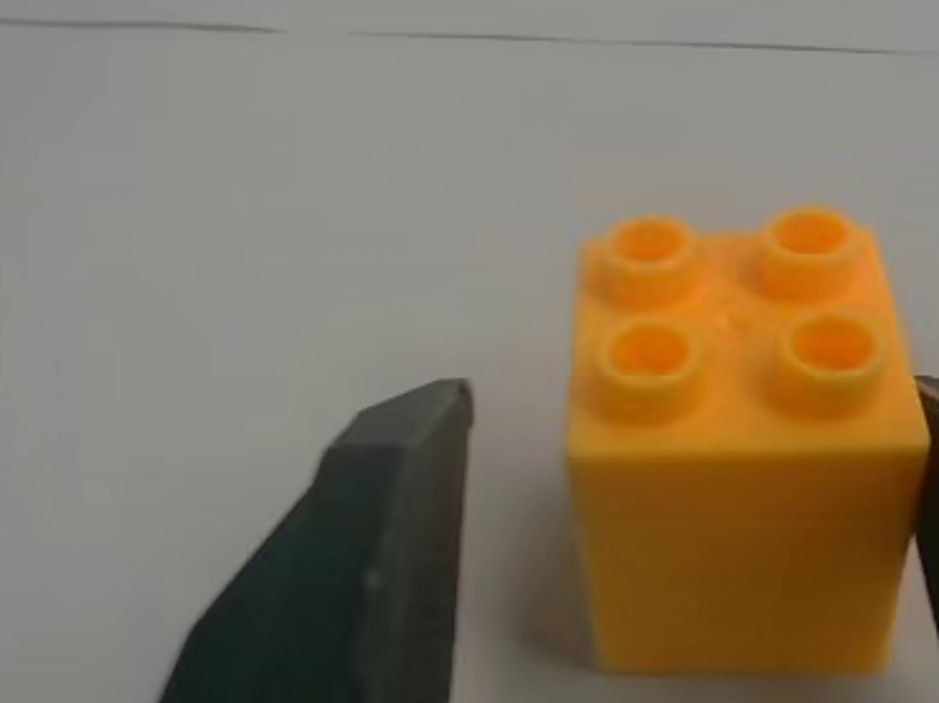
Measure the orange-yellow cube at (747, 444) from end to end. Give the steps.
Actual size ≈ 4.5 cm
Endpoints: (747, 232), (747, 673)
Size in pixels = 673 − 232 = 441 px
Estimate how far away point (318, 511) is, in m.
0.070
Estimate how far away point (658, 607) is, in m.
0.098
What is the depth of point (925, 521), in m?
0.090
